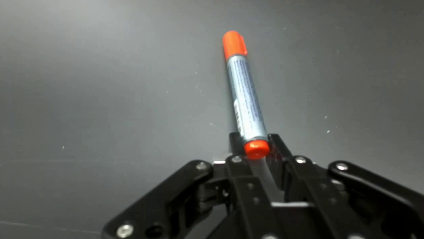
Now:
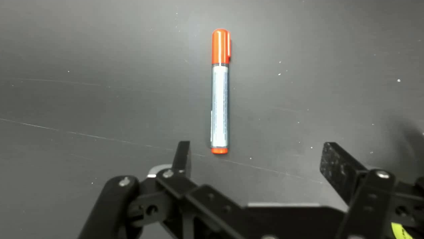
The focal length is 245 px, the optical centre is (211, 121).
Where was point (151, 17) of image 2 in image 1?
[167, 79]
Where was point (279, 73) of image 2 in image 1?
[327, 131]
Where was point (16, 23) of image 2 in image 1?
[5, 96]
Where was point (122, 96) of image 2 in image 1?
[131, 175]
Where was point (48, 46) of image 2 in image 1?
[41, 120]
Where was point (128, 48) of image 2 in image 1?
[140, 115]
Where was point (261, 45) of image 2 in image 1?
[299, 100]
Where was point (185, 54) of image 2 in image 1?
[209, 117]
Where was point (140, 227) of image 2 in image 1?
on the gripper
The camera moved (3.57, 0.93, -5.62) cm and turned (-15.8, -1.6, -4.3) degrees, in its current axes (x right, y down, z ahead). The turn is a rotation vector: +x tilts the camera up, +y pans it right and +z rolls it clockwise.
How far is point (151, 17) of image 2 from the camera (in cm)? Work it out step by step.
Match in image 1: (167, 79)
Lens distortion: small
Without the rotation = (167, 79) rotated by (15.8, 1.6, 4.3) degrees = (177, 1)
Shift in x = 177 - 151 = 26 px
Pixels from centre = 177 - 211 = -34 px
Depth = (focal length · move right - pixels from centre · move ahead) / shift = (245 · 3.57 - (-34) · (-5.62)) / 26 = (874.65 - 191.08) / 26 = 683.57 / 26 = 26.3 cm
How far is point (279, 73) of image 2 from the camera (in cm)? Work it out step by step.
Match in image 1: (327, 131)
Lens distortion: small
Without the rotation = (327, 131) rotated by (15.8, 1.6, 4.3) degrees = (340, 72)
Shift in x = 340 - 279 = 61 px
Pixels from centre = 340 - 211 = 129 px
Depth = (focal length · move right - pixels from centre · move ahead) / shift = (245 · 3.57 - 129 · (-5.62)) / 61 = (874.65 - (-724.98)) / 61 = 1599.63 / 61 = 26.2 cm
